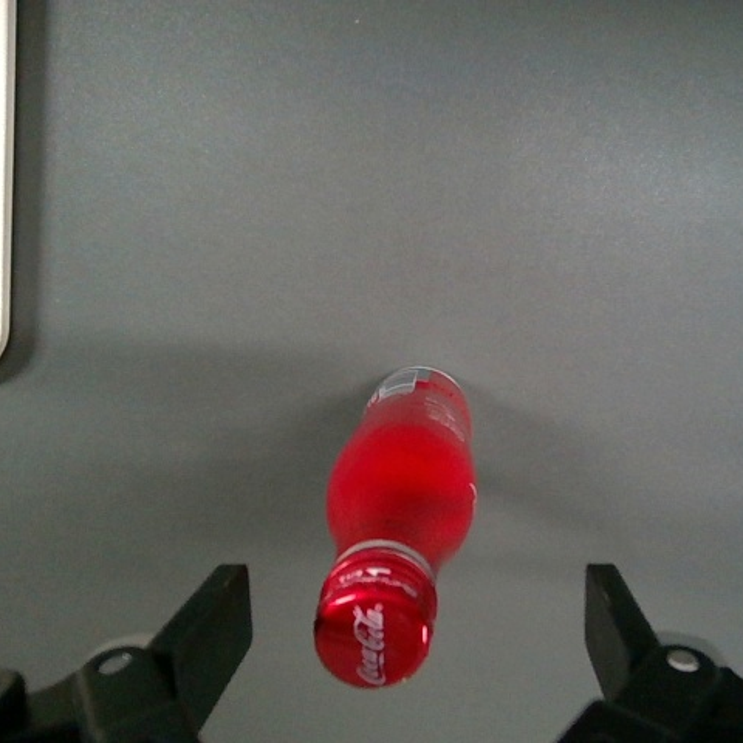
Prompt: To get the coke bottle to the red cap @ <373, 626>, which way does it have to go in the frame: down or up?
Response: down

Prompt: Given a maximum jaw aperture of 0.04 metres, is the red cap @ <373, 626> too wide to be grasped between the jaws? Reply YES or NO.
Response: NO.

